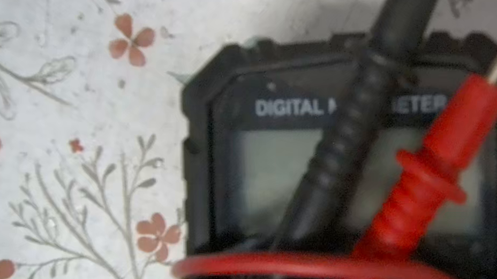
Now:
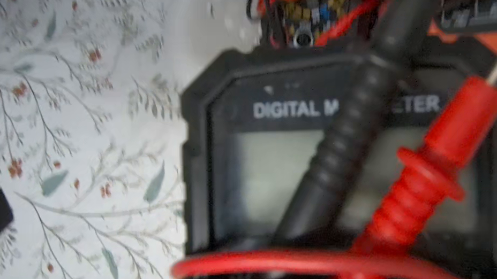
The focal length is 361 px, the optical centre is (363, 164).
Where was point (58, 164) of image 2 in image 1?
out of view
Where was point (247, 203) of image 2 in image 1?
moved
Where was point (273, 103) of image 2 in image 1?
moved
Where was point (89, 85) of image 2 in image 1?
out of view
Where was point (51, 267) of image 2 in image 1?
out of view
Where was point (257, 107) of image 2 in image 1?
moved
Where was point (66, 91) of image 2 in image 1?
out of view
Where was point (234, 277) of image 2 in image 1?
on the gripper
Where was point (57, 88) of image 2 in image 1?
out of view
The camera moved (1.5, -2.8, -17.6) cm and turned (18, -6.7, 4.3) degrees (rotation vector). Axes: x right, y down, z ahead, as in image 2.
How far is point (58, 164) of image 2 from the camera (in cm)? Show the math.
In image 1: out of view, so can't triangulate
Depth ≈ 33.3 cm
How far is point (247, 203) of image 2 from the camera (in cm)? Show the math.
In image 1: it moved, so can't triangulate
Depth ≈ 7.8 cm
